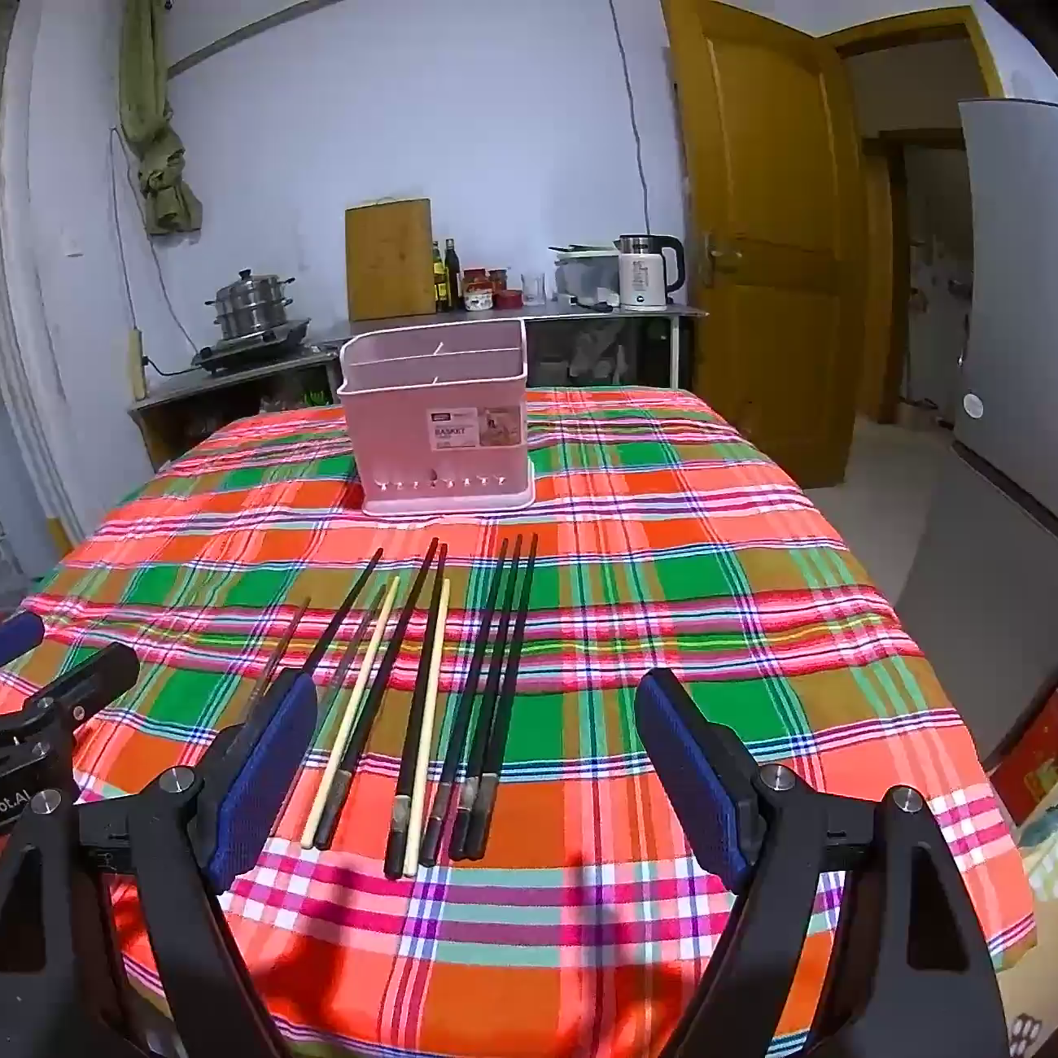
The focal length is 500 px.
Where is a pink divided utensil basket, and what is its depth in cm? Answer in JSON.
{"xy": [432, 402], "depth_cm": 36.2}
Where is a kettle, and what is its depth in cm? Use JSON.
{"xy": [644, 288], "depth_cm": 126.9}
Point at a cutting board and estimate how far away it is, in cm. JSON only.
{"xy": [386, 237], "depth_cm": 151.1}
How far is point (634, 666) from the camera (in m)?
0.25
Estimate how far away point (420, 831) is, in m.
0.18
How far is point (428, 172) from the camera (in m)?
1.43
